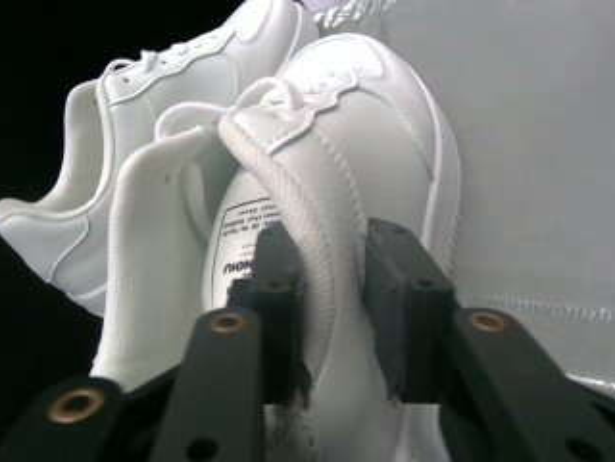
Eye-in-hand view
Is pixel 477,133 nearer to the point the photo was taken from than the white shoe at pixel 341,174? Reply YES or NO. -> NO.
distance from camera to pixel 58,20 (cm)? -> Around 107.7 centimetres.
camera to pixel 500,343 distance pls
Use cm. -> Around 6.6 centimetres.
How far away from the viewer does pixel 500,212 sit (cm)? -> Around 18.1 centimetres.
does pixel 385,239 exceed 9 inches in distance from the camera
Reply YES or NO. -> NO.
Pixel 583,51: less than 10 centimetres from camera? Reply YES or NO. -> NO.
